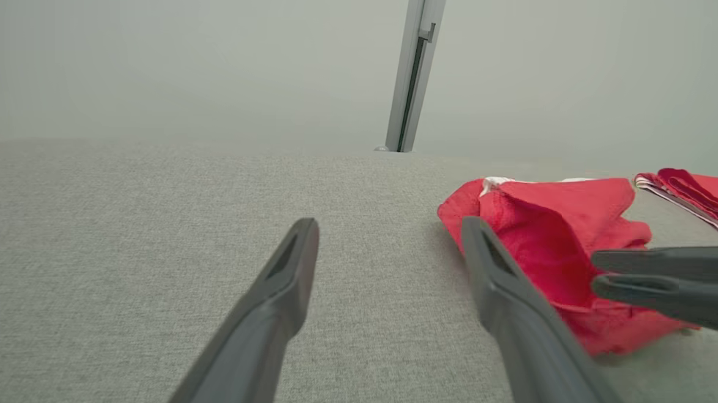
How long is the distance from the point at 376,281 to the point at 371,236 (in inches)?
1.96

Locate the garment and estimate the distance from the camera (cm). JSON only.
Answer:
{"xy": [552, 223], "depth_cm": 23.2}

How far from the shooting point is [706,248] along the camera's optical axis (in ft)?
0.514

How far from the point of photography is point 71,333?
203 millimetres

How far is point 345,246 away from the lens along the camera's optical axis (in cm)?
28.0

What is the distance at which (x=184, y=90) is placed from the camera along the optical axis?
708 mm

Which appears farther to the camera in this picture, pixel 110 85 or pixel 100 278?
pixel 110 85

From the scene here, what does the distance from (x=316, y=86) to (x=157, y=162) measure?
0.411 meters

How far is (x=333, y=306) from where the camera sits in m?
0.230

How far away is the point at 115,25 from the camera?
639 millimetres

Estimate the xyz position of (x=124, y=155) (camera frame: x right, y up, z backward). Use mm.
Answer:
(-242, 48, -393)

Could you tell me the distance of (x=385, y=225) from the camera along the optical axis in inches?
12.12

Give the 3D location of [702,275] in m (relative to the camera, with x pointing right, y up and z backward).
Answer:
(0.166, -0.036, -0.153)

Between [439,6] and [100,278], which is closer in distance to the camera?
[100,278]

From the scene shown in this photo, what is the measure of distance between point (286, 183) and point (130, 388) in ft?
0.689

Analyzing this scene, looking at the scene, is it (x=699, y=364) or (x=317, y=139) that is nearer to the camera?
(x=699, y=364)

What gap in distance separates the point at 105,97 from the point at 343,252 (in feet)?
2.193

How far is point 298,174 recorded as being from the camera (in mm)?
379
